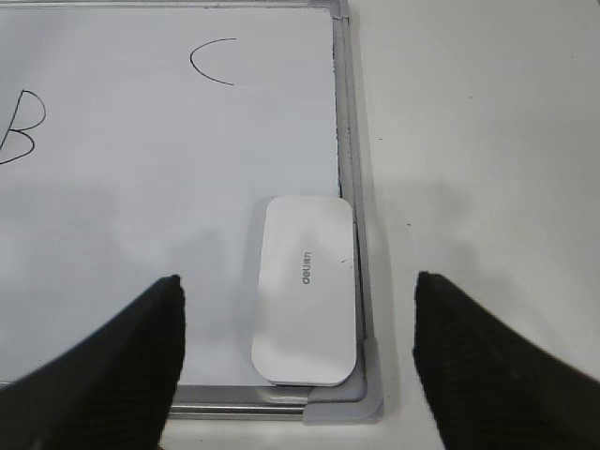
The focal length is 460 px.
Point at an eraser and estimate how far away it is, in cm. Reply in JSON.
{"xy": [305, 291], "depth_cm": 28.1}
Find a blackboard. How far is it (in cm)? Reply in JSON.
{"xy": [140, 187], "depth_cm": 36.7}
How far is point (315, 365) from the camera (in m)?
0.26
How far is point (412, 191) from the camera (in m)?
0.38
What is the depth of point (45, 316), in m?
0.30
